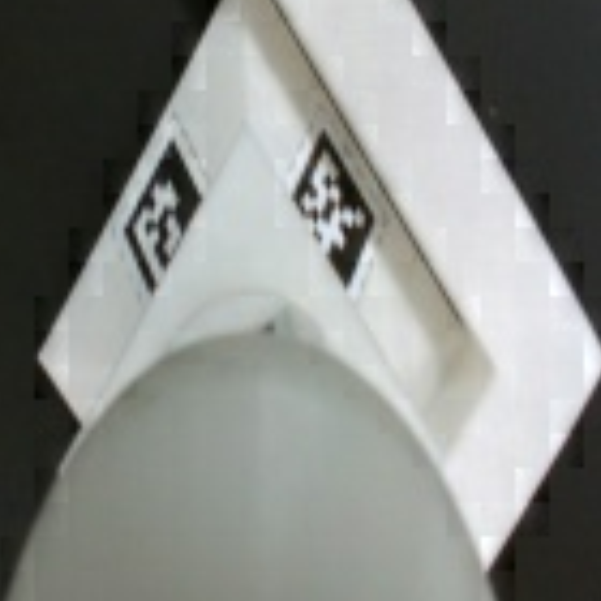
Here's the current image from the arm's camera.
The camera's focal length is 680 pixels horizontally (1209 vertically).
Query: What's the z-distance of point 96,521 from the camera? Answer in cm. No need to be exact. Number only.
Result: 7
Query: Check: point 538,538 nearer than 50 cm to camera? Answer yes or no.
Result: yes
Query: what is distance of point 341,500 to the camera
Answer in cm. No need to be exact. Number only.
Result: 7
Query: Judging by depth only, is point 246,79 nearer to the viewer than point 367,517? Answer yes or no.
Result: no
